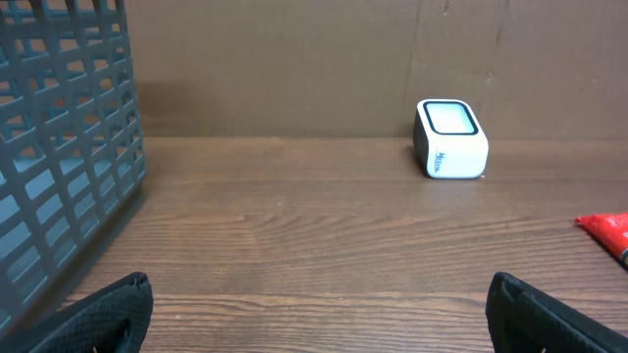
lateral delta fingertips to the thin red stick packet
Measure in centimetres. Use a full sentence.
The side-to-side move that centers the gripper on the thin red stick packet is 32.6 centimeters to the right.
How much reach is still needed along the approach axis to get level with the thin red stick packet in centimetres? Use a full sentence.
Depth-wise, along the approach, the thin red stick packet lies in front of the fingers by 22.3 centimeters.
